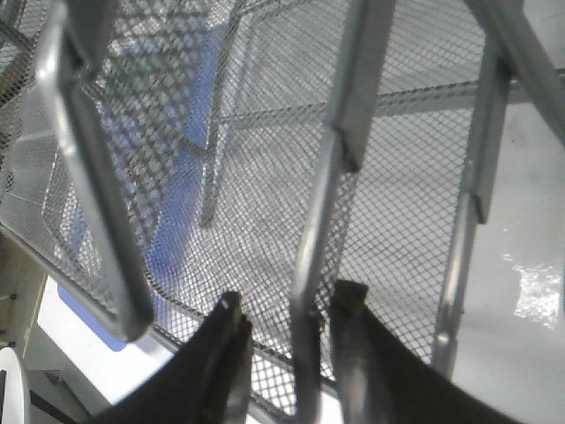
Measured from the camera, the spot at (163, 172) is 17.8 centimeters away.
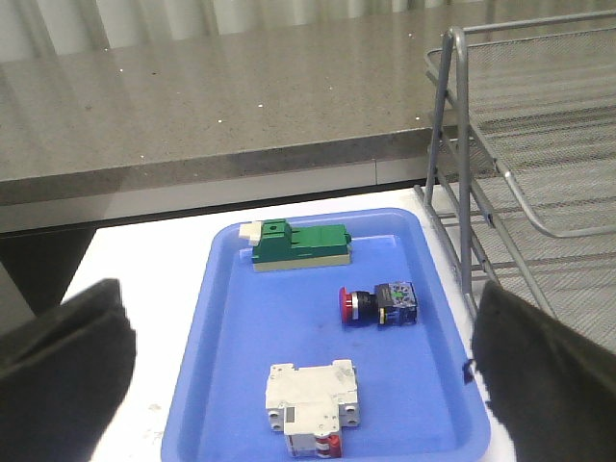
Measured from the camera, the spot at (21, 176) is 64.8 centimeters away.
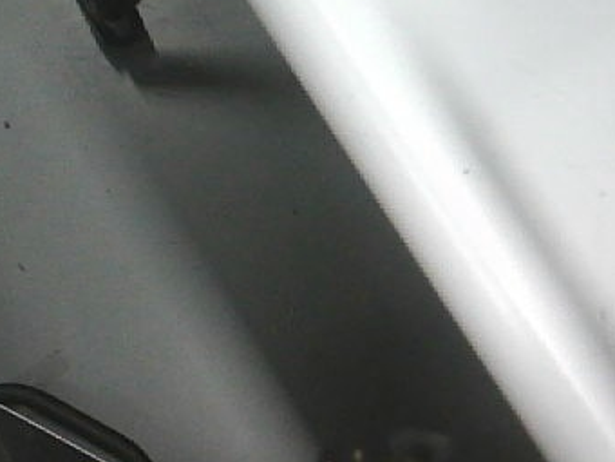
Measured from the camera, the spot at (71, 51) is 102.8 centimeters away.
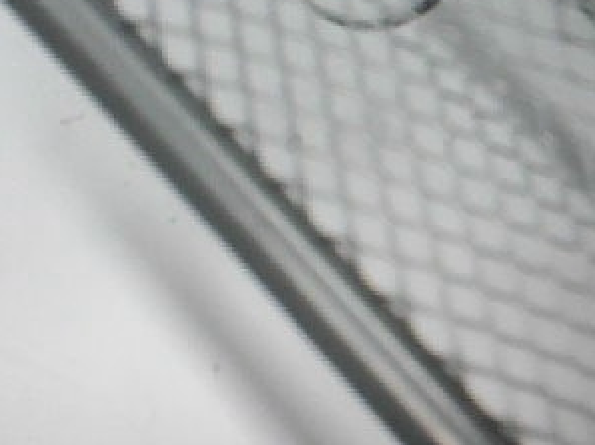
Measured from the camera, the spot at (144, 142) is 14.9 centimeters away.
